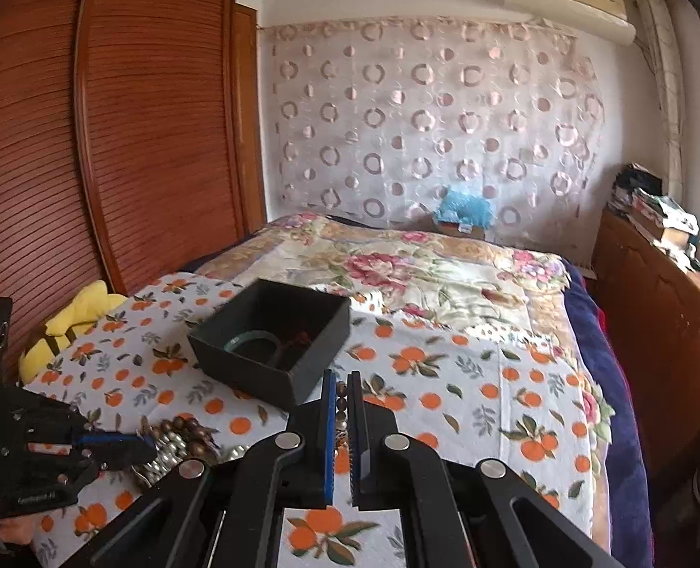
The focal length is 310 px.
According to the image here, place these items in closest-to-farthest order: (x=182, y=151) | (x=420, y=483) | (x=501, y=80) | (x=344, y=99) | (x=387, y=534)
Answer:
(x=420, y=483) → (x=387, y=534) → (x=182, y=151) → (x=501, y=80) → (x=344, y=99)

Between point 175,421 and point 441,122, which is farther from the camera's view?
point 441,122

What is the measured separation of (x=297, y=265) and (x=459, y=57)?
164.0cm

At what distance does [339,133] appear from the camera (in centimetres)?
196.6

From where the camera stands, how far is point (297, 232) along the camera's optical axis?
4.606 feet

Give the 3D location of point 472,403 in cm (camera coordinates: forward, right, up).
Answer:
(27.1, 12.2, -11.6)

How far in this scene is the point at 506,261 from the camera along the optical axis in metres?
1.19

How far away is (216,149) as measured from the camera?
1.15 metres

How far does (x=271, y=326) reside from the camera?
376 mm

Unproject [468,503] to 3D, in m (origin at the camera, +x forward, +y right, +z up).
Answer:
(0.060, 0.031, -0.056)

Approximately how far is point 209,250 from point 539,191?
191.6 centimetres

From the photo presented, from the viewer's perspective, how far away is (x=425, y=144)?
5.971 feet

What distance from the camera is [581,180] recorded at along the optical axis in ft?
4.83

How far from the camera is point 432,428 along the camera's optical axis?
0.25 metres

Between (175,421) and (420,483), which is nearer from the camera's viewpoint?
(420,483)

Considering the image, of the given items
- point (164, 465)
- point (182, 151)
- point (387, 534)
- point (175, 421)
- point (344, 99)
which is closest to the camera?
point (387, 534)

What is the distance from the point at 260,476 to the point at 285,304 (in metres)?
0.31

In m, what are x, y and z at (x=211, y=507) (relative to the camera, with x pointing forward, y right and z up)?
(0.058, -0.036, -0.058)

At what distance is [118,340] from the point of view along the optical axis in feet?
1.15

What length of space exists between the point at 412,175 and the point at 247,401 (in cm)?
194.3

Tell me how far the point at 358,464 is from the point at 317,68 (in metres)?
2.32

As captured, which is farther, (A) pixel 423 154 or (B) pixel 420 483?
(A) pixel 423 154

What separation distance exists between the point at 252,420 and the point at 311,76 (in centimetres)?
223.4
